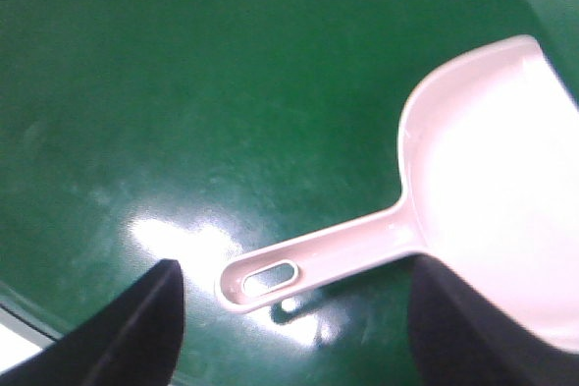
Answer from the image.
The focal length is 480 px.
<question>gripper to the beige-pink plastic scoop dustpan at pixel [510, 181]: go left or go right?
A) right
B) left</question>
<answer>A</answer>
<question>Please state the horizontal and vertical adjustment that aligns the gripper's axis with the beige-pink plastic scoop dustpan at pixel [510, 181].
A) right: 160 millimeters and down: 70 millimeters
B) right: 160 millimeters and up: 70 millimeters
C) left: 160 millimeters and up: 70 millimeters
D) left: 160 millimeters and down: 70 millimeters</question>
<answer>A</answer>
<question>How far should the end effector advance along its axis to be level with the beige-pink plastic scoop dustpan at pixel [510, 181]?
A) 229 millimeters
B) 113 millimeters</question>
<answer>A</answer>
